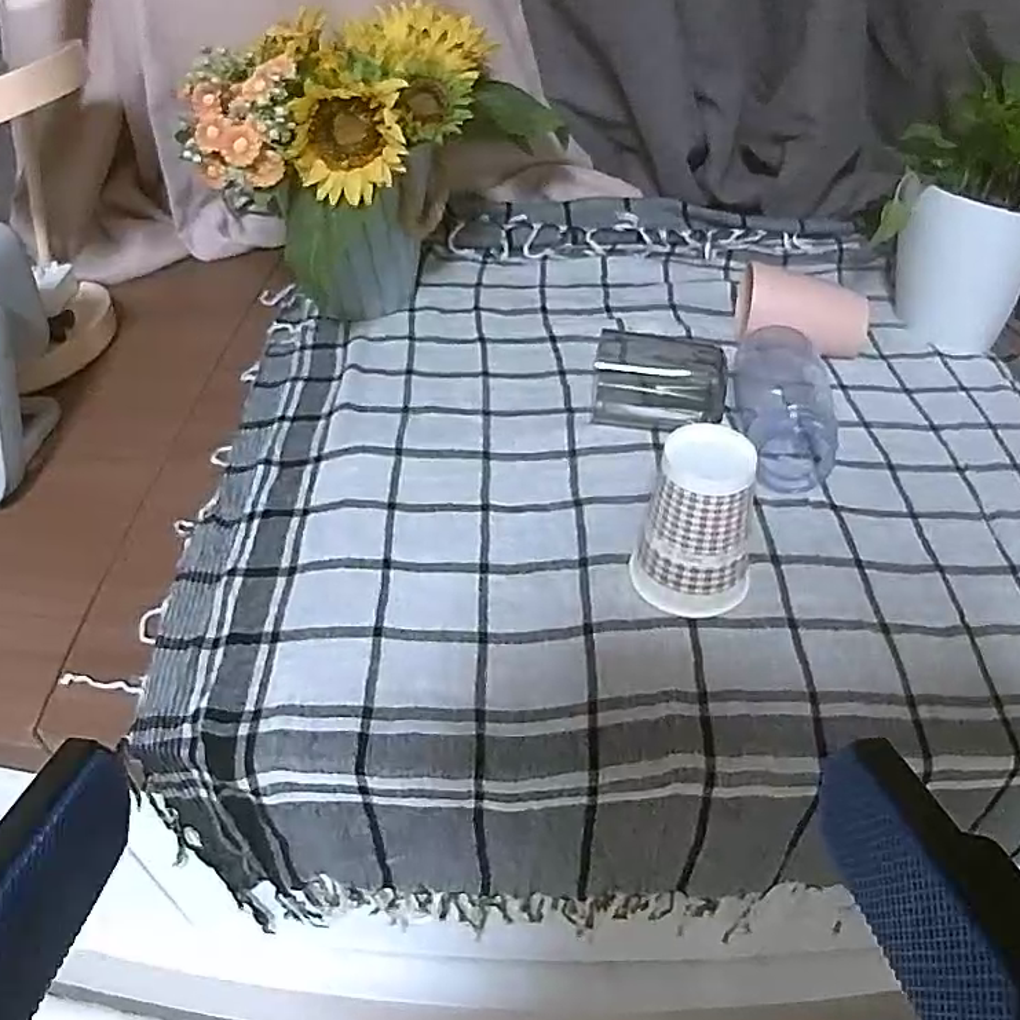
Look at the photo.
which is wider irl, the paper cup located at 693,548 or the checked cloth located at 410,679? Answer: checked cloth
Up or down in the image: which way must the paper cup located at 693,548 move to reach the pink cup located at 823,313? Answer: up
Moving the paper cup located at 693,548 horizontally to reach the checked cloth located at 410,679: right or left? Answer: left
With the checked cloth located at 410,679 as the reference, is the pink cup located at 823,313 to its left or right in the image? Answer: right
